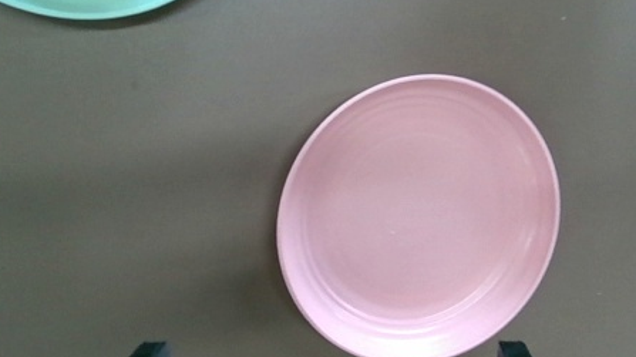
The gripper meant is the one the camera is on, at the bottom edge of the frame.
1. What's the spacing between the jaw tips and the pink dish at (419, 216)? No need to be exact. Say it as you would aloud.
two hundred twenty-nine millimetres
